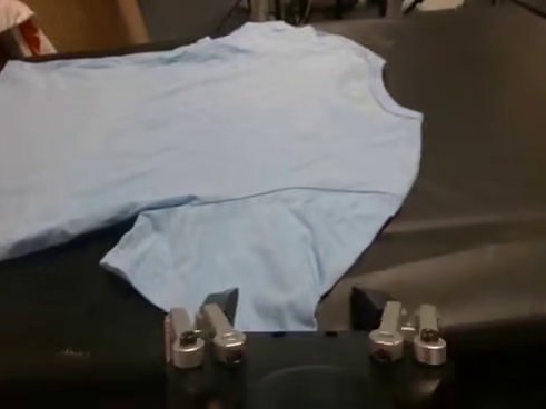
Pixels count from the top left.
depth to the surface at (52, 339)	9.2 in.
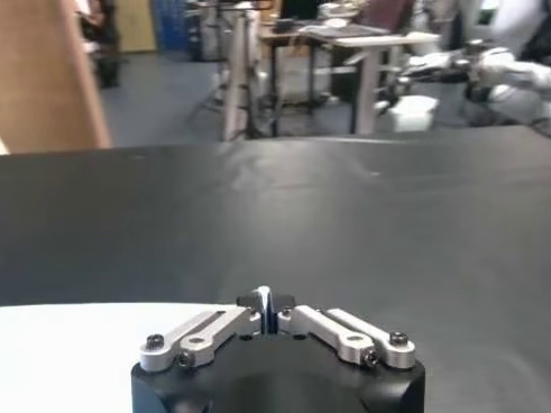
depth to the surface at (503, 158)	17.1 in.
